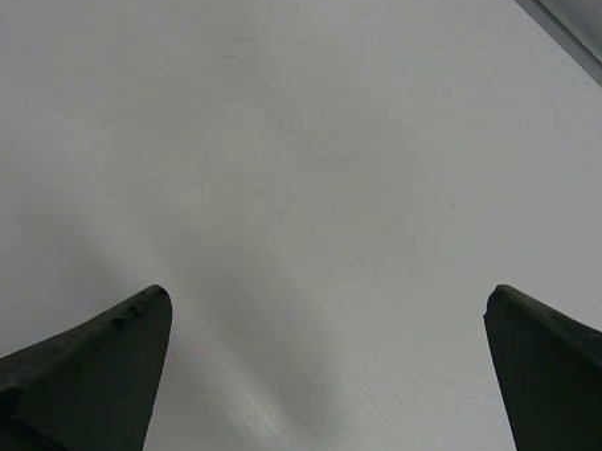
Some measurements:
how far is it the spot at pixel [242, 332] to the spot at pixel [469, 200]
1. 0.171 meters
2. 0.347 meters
1
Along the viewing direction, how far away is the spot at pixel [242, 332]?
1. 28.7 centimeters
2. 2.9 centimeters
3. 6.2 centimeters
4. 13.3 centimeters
1
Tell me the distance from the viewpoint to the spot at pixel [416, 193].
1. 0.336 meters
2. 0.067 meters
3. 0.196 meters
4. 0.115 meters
1
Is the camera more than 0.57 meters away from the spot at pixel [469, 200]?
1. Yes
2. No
2
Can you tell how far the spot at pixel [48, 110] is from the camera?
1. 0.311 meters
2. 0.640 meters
1
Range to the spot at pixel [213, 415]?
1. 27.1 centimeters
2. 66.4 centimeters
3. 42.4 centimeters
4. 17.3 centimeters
1
